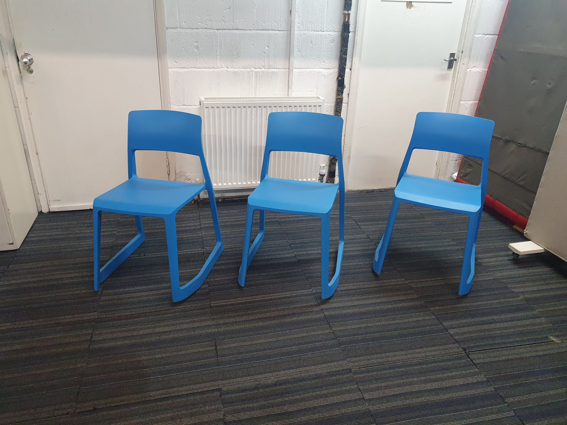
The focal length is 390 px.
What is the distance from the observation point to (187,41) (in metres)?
2.46

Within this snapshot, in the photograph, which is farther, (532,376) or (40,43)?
(40,43)

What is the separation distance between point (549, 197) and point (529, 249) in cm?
31

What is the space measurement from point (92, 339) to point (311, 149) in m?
1.33

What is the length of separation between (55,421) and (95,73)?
6.34 ft

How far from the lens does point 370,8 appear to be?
2.62 meters

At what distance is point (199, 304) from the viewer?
6.02 feet

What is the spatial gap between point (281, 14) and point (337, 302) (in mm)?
1846

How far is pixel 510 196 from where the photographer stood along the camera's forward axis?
2.74 meters

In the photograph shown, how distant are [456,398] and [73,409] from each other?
4.37ft

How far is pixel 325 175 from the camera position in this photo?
3.06 metres

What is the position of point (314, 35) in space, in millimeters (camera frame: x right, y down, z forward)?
(208, -1190, 2623)

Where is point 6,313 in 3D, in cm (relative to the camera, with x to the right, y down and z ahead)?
(-122, 45, 173)

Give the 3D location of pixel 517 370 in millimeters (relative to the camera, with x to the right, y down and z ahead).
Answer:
(917, 619, 1534)

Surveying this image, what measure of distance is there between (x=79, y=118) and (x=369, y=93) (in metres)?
1.98

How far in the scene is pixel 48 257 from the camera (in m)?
2.15

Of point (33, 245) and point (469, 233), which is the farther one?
point (33, 245)

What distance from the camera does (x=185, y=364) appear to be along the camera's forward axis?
1.51m

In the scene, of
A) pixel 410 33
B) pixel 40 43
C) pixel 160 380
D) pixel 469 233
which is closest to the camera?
pixel 160 380

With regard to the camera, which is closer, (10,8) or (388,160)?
(10,8)

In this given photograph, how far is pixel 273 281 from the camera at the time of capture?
202 centimetres

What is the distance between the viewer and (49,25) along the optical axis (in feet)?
7.32

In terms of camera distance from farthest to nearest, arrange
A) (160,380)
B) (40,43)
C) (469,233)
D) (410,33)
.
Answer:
(410,33) > (40,43) > (469,233) > (160,380)
